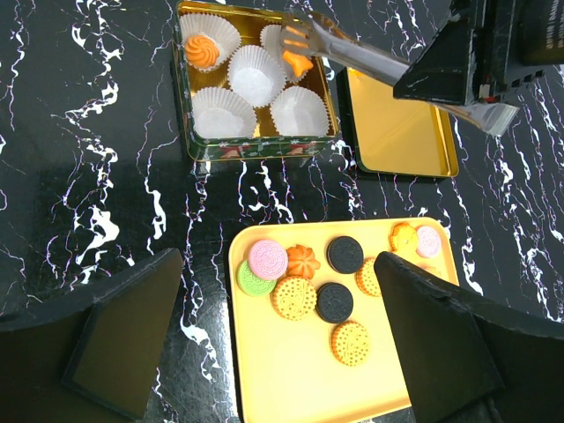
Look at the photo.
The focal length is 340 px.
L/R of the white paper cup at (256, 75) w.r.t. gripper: left
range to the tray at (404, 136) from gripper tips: 42.7 centimeters
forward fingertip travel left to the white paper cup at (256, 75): 31.4 centimeters
